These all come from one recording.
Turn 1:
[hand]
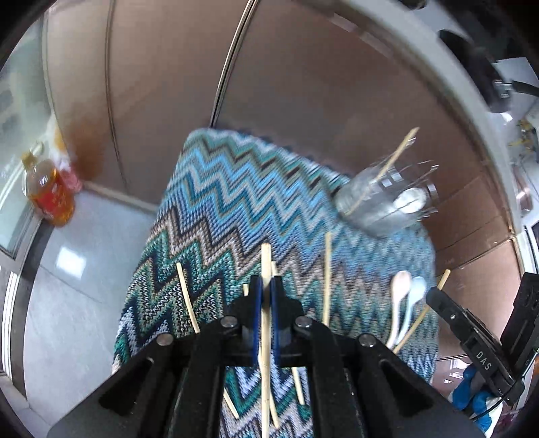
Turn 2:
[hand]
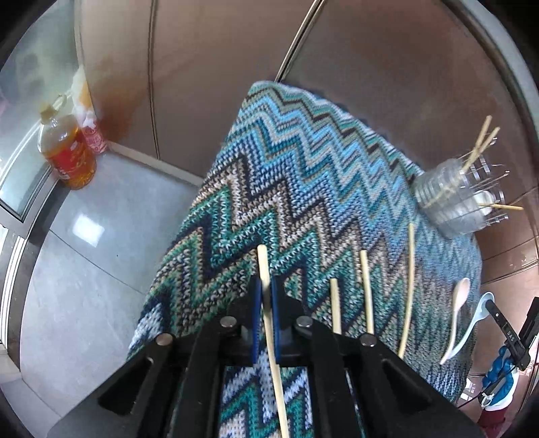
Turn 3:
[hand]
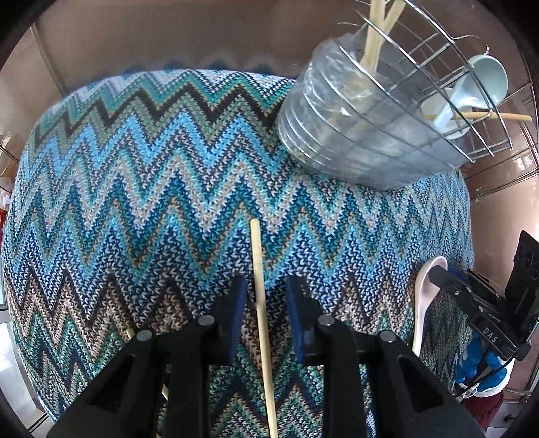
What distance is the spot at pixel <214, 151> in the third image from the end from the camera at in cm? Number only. 30.2
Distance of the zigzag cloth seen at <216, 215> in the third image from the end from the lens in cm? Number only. 25.8
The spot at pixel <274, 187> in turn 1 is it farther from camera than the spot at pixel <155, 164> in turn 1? no
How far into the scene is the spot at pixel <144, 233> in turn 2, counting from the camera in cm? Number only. 55.4
